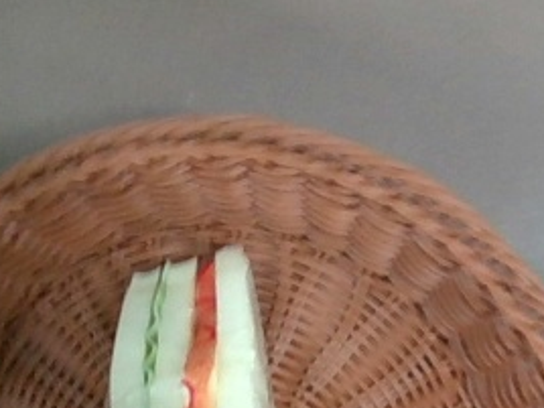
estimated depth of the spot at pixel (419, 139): 33 centimeters
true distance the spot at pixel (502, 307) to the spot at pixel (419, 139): 9 centimeters
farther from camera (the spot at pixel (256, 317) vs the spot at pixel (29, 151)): the spot at pixel (29, 151)
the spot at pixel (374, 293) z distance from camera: 31 centimeters
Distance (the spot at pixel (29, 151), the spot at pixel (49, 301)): 7 centimeters
